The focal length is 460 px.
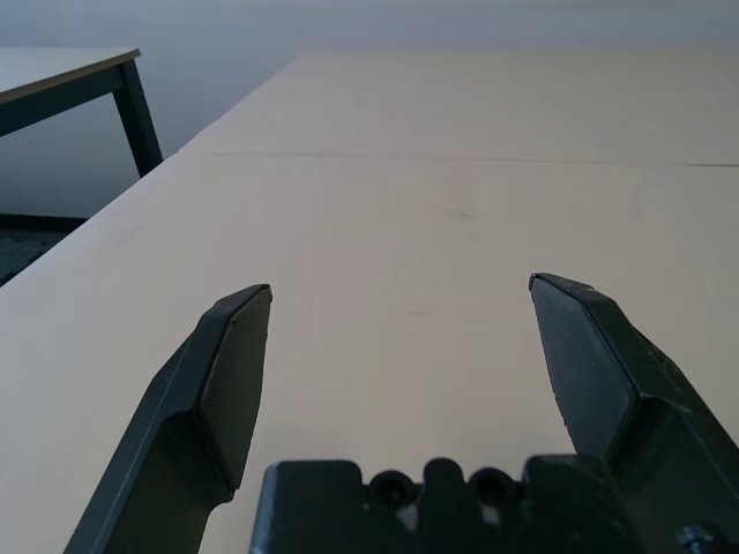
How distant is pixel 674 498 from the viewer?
0.236 feet

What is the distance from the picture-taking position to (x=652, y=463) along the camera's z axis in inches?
3.03

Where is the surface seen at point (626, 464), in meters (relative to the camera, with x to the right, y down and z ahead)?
(0.046, 0.033, 0.081)

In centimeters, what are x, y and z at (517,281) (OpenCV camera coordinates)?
(8.9, 0.1, 27.4)

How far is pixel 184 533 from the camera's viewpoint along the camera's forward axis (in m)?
0.078

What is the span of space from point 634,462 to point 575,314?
31 mm

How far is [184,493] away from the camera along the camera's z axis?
0.078m

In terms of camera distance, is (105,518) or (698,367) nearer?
(105,518)

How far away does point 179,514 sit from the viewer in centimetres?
7.7

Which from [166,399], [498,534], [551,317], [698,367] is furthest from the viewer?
[698,367]

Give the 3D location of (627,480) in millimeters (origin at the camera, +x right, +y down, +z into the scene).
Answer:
(47, 36, 81)

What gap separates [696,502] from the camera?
0.068 meters

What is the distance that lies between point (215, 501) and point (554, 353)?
8.0 cm

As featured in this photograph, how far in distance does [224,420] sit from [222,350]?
0.044ft

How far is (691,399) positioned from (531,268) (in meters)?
0.218

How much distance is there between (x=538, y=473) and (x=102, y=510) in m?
0.060

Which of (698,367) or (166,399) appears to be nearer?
(166,399)

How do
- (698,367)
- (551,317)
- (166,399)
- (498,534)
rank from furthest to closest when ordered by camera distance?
(698,367)
(551,317)
(166,399)
(498,534)

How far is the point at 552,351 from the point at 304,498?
2.83 inches

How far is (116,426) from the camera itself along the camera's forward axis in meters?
0.185

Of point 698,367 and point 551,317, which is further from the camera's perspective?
point 698,367

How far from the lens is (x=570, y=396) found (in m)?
0.098

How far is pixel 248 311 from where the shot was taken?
4.19 inches
